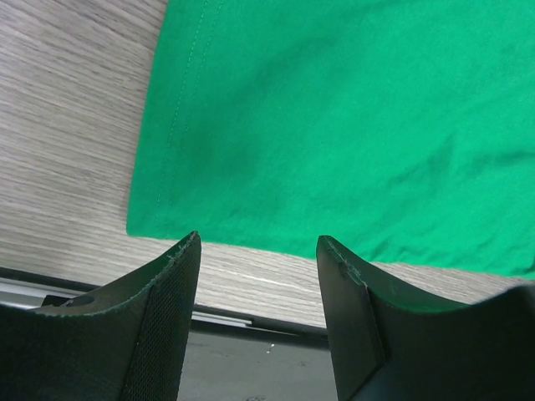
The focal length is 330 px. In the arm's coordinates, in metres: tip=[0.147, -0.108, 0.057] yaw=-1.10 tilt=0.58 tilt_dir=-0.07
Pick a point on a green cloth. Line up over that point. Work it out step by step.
Green cloth: at (366, 123)
Spot straight below the gripper: (235, 204)
Offset right in the picture ≈ 0.082 m
Offset up in the picture ≈ 0.044 m
Picture right, in the arm's axes = (cos(yaw), sin(yaw)) = (cos(-1.10), sin(-1.10)) = (0.454, -0.891)
Picture up, in the arm's axes = (-sin(yaw), cos(yaw)) = (0.891, 0.454)
Move = offset right × picture right + offset up × picture up = 0.082 × (0.454, -0.891) + 0.044 × (0.891, 0.454) = (0.076, -0.053) m
Goal = tip + move = (0.147, -0.108) + (0.076, -0.053) = (0.223, -0.161) m
Length of the move = √(0.076² + (-0.053)²) = 0.093 m
Lined up before moving (within 0.02 m)? 0.093 ≥ 0.02, so no
